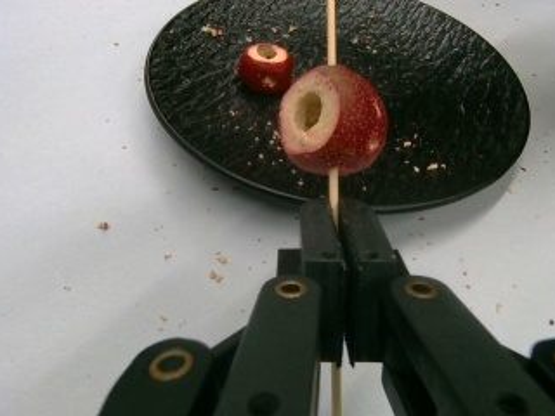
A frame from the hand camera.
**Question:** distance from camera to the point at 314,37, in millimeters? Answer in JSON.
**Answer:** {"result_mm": 247}

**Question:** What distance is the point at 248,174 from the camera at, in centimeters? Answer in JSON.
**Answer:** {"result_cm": 15.6}

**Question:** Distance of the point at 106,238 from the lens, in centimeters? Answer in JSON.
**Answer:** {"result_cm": 16.1}

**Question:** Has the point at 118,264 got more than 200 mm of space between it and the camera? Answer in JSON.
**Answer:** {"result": false}

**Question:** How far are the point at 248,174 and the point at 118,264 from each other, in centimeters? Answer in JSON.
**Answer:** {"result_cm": 6.3}

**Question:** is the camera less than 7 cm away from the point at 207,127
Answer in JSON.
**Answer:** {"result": false}

